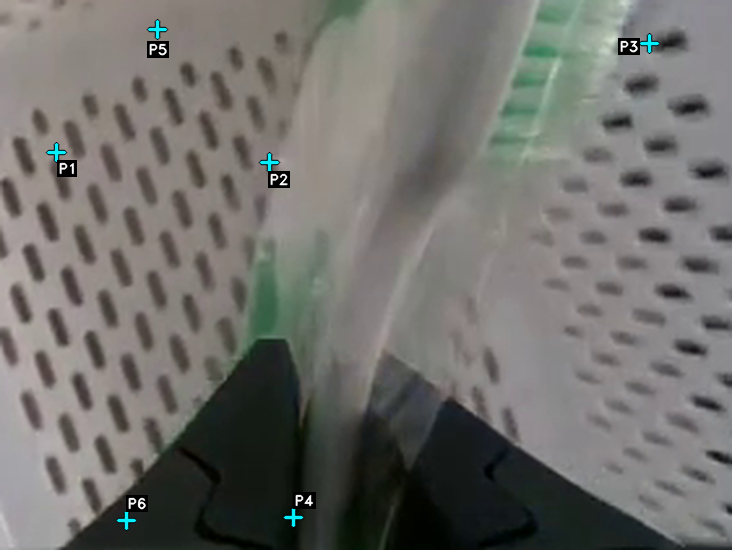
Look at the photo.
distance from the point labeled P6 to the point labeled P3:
0.118 m
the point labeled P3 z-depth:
0.144 m
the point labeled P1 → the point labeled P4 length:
0.122 m
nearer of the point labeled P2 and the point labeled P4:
the point labeled P4
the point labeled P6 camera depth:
0.061 m
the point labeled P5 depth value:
0.171 m
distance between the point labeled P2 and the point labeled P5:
0.037 m
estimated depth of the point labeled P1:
0.169 m
